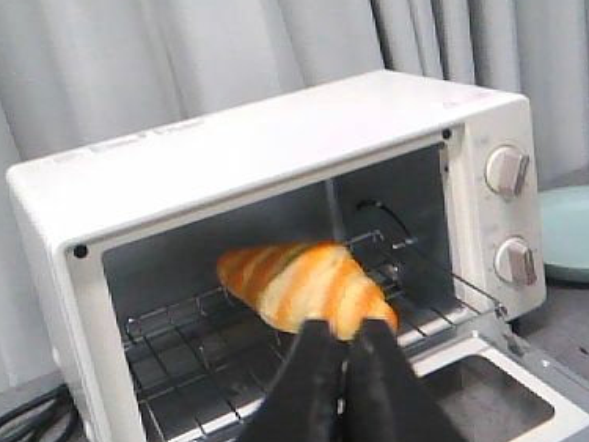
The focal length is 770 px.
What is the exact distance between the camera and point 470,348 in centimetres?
57.6

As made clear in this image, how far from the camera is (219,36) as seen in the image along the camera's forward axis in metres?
0.74

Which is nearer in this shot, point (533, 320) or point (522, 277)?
point (522, 277)

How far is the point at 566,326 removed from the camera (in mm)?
648

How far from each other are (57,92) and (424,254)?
35.8 centimetres

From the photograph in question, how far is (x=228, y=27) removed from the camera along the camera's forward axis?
0.73m

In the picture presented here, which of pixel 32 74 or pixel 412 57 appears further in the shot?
pixel 412 57

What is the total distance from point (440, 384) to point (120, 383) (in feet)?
0.74

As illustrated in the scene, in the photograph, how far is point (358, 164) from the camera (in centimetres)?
52.4

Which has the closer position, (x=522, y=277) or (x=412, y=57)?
(x=522, y=277)

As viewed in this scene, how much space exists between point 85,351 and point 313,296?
0.501 ft

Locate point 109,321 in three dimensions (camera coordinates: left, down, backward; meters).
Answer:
(0.110, 0.059, -0.479)

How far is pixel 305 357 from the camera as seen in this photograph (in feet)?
0.33

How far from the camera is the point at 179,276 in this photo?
26.59 inches

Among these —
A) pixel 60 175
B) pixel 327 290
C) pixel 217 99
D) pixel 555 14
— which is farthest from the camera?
pixel 555 14

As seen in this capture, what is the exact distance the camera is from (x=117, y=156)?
0.60 metres

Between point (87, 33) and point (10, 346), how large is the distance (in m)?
0.29

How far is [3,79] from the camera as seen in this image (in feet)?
2.23

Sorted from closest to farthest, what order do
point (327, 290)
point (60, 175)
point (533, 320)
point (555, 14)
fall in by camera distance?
point (327, 290)
point (60, 175)
point (533, 320)
point (555, 14)

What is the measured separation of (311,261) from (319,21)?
13.49 inches

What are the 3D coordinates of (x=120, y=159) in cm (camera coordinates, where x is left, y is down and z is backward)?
(13.2, -4.7, -59.3)

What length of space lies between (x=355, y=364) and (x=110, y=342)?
1.317 feet

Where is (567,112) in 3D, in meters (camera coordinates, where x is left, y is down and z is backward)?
(-0.356, -0.140, -0.977)
